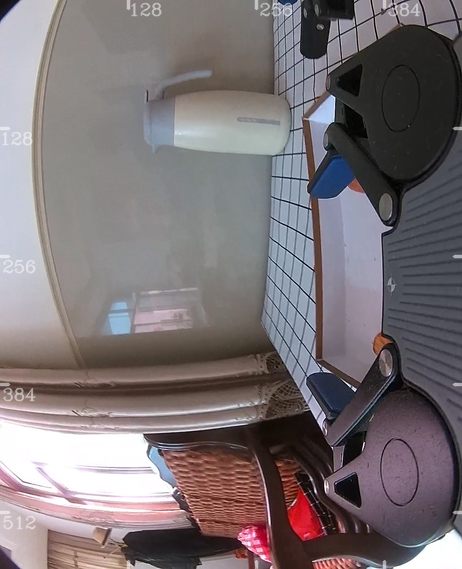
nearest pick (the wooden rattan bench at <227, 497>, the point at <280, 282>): The point at <280, 282>
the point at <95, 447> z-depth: 98.5 cm
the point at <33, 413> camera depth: 54.0 cm
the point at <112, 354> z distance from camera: 68.8 cm
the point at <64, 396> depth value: 56.8 cm
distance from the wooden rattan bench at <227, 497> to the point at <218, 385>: 69.8 cm
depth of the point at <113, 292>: 61.6 cm
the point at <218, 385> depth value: 68.0 cm
